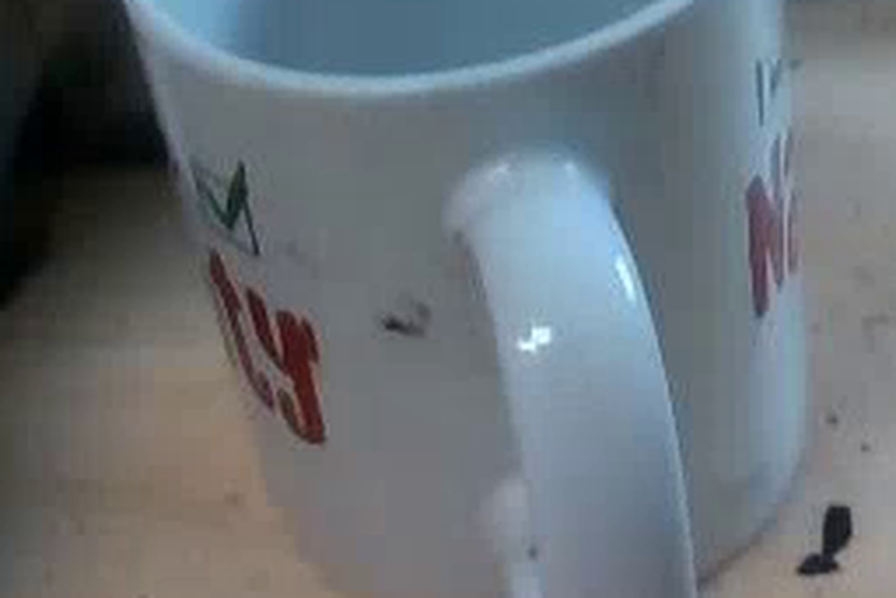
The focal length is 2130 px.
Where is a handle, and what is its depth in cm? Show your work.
Location: (589, 512)
Endpoints: (519, 467), (675, 446)
Apparent span = sqrt((675 - 519)**2 + (467 - 446)**2) = 157 px
True span ~ 1.6 cm
Depth = focal length * true span / apparent span = 2130 * 1.6 / 157 = 21.7 cm
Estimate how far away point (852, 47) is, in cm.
38.7
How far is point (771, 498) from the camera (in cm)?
29.7
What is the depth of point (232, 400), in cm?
33.4
